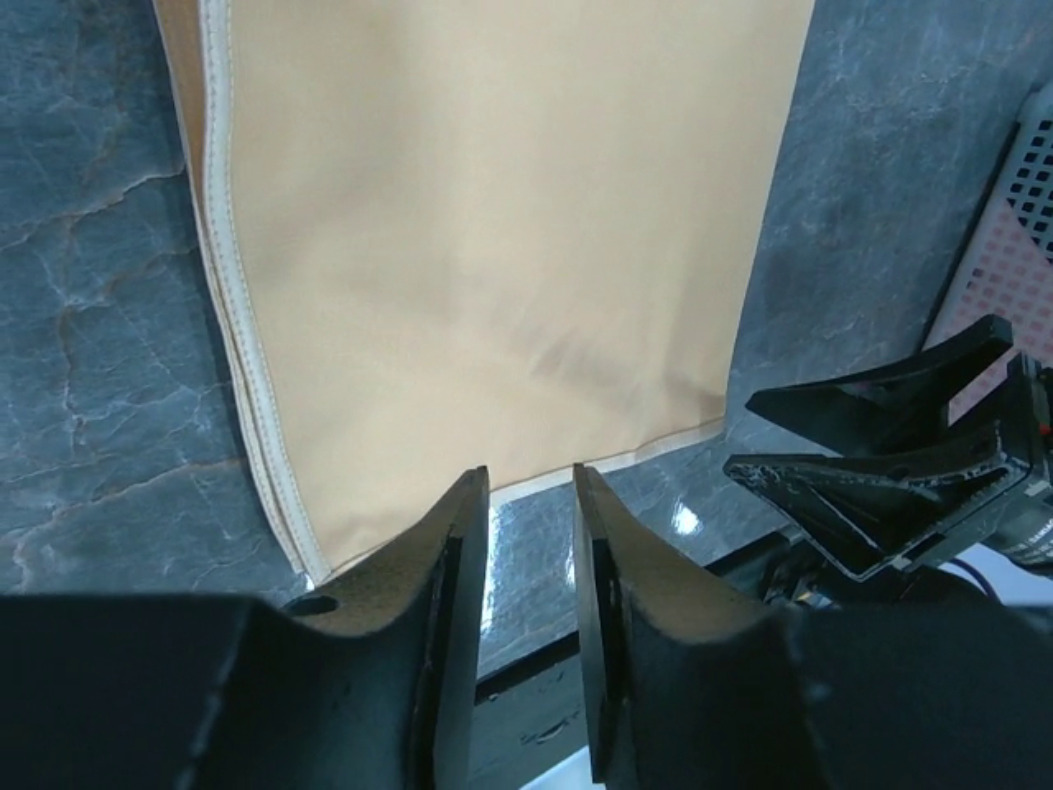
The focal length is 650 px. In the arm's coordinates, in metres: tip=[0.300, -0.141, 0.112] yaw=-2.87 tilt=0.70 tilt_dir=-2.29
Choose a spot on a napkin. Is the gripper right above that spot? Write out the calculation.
Napkin: at (496, 231)
Going straight down, the gripper lands at: (356, 330)
Offset right in the picture ≈ 0.058 m
Offset up in the picture ≈ 0.024 m
Picture right, in the arm's axes = (cos(yaw), sin(yaw)) = (cos(-2.87), sin(-2.87)) = (-0.963, -0.268)
Picture up, in the arm's axes = (-sin(yaw), cos(yaw)) = (0.268, -0.963)
Move = offset right × picture right + offset up × picture up = 0.058 × (-0.963, -0.268) + 0.024 × (0.268, -0.963) = (-0.049, -0.039) m
New position = tip + move = (0.300, -0.141) + (-0.049, -0.039) = (0.251, -0.180) m
Length of the move = √((-0.049)² + (-0.039)²) = 0.063 m
Lined up (within 0.02 m)? 0.063 ≥ 0.02, so no
